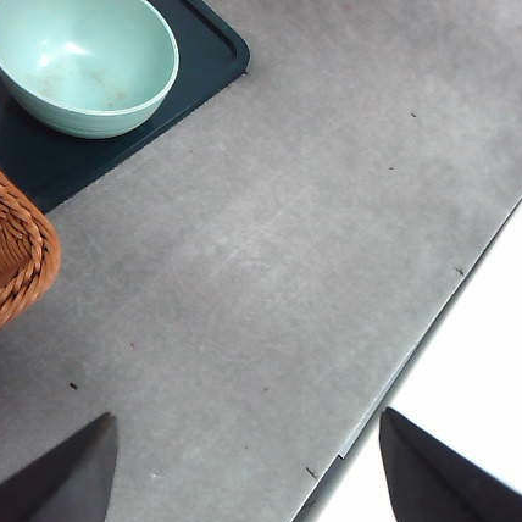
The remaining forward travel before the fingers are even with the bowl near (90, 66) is 34.7 cm.
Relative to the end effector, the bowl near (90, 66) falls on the left.
